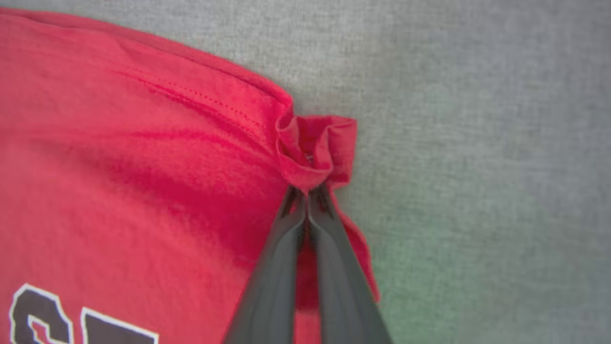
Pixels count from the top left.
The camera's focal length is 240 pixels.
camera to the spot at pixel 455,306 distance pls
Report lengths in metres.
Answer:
About 0.099 m from the camera.
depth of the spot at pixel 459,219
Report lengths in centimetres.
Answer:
It's roughly 9.3 cm from the lens.
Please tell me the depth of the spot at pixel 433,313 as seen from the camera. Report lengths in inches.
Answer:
Looks like 4.0 in.
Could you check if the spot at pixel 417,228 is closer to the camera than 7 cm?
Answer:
No
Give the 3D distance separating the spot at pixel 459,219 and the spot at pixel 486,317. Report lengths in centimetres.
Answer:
Roughly 5.0 cm in a straight line.
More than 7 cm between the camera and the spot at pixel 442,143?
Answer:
Yes
